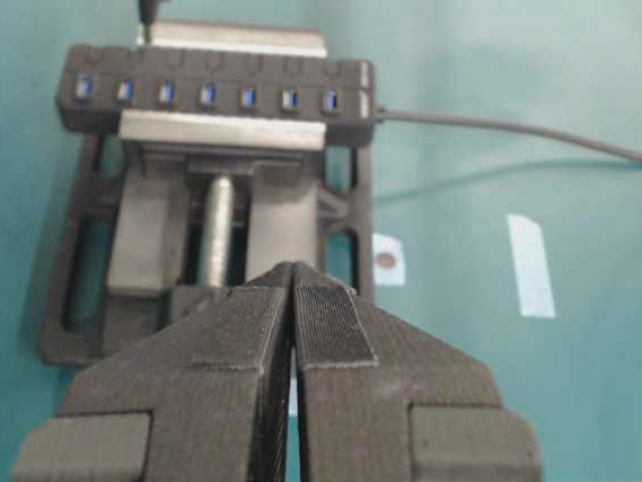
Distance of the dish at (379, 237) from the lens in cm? No dish in view, so I can't say.
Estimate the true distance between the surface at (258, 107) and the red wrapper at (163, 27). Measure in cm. I don't see a red wrapper.
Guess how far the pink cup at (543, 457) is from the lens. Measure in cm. I can't tell, because I don't see any pink cup.
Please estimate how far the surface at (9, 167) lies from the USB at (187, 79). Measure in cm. 11.4 cm
